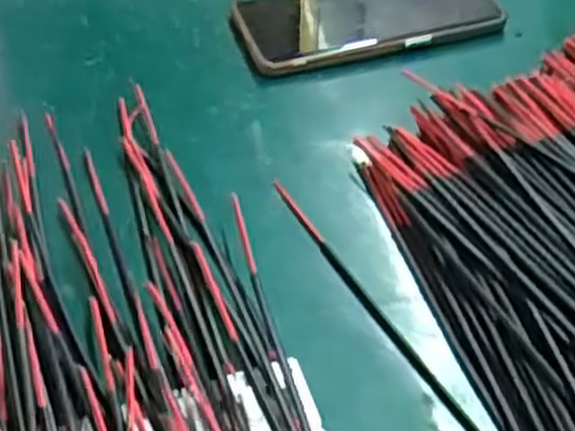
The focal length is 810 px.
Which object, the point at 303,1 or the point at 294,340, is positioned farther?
the point at 303,1

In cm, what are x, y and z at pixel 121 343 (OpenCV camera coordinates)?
(-6.8, 5.3, 33.4)

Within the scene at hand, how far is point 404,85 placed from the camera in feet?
1.53

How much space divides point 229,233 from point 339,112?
11.4cm

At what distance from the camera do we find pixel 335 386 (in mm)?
341

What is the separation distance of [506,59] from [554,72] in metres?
0.07

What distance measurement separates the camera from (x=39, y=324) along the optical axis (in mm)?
348

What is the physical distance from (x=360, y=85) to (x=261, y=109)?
61mm

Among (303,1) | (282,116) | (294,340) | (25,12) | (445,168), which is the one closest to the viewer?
(294,340)

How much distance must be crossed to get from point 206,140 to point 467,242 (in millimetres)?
162

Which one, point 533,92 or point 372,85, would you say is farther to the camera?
point 372,85

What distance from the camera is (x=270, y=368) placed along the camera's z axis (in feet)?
1.13

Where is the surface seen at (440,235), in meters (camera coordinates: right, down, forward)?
(0.073, 0.009, 0.381)

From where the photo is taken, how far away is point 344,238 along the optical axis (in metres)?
0.39

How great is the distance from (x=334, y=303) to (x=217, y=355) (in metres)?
0.06

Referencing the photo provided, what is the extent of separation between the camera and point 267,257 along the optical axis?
0.39m

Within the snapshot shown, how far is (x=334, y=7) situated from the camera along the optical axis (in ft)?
1.78

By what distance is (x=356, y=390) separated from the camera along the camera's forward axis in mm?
340

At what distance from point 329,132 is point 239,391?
0.559 ft

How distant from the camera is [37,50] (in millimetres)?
1571

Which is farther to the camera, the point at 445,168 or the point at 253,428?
the point at 445,168

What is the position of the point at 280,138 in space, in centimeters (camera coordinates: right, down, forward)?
(-0.4, -4.3, 45.3)

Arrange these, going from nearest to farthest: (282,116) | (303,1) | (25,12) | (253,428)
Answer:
(253,428)
(282,116)
(303,1)
(25,12)
